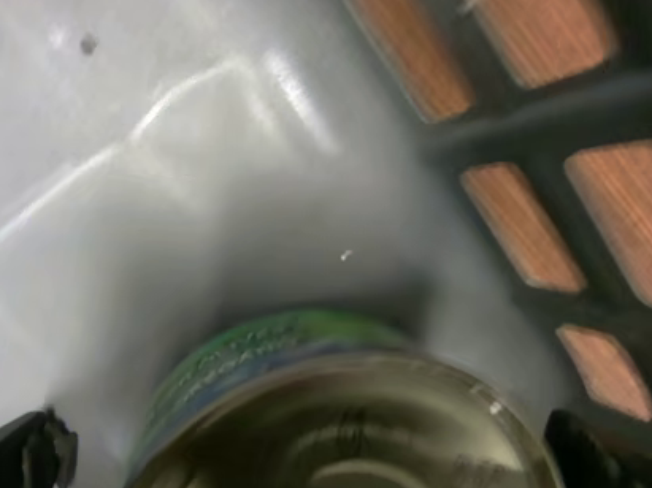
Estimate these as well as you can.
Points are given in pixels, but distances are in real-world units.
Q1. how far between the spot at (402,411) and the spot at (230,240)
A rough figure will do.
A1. 5 centimeters.

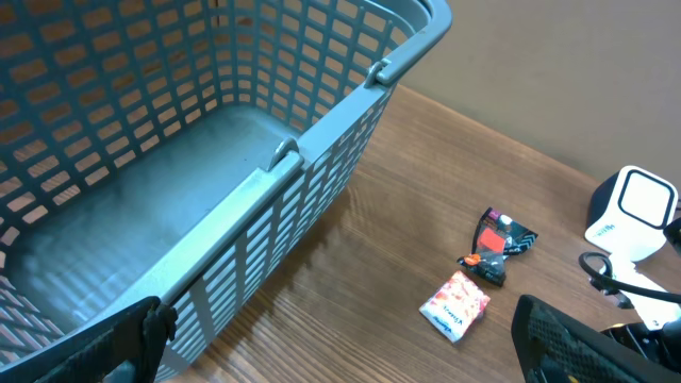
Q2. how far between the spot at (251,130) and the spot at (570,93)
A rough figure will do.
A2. 54 centimeters.

